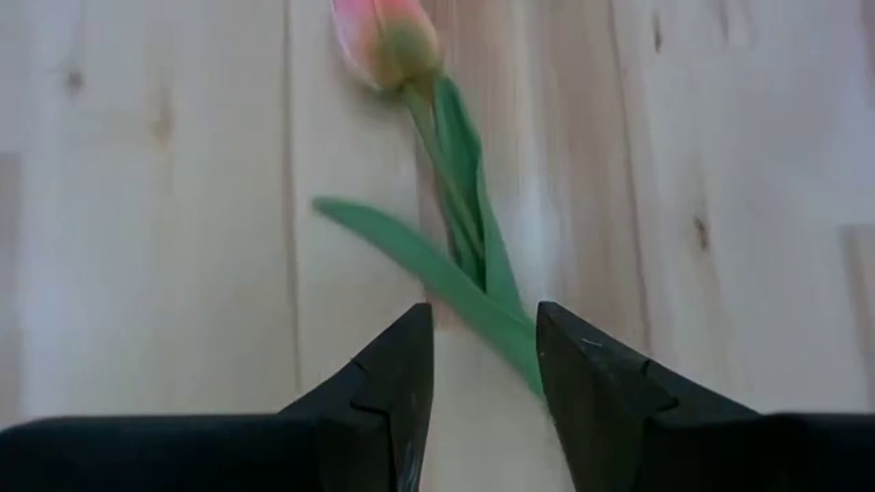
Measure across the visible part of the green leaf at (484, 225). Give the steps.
Physical size ≈ 8.7 cm
Endpoints: (441, 79), (510, 310)
Apparent size = sqrt((510 - 441)^2 + (310 - 79)^2) = 241 px
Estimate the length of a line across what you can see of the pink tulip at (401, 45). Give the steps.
Physical size ≈ 3.1 cm
Endpoints: (341, 45), (438, 45)
Apparent size = 438 - 341 = 97 px
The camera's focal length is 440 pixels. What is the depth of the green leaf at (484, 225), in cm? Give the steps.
Depth = focal length * physical size / apparent size = 440 * 8.7 / 241 = 15.9 cm
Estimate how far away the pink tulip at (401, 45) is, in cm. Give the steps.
Depth = focal length * physical size / apparent size = 440 * 3.1 / 97 = 14.1 cm
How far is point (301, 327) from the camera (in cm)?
15.4
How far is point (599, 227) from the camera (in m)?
0.160
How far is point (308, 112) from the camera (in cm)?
16.2
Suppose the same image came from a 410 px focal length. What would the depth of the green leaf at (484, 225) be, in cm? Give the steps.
Depth = focal length * physical size / apparent size = 410 * 8.7 / 241 = 14.8 cm
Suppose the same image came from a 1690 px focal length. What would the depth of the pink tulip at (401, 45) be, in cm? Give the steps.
Depth = focal length * physical size / apparent size = 1690 * 3.1 / 97 = 54.0 cm
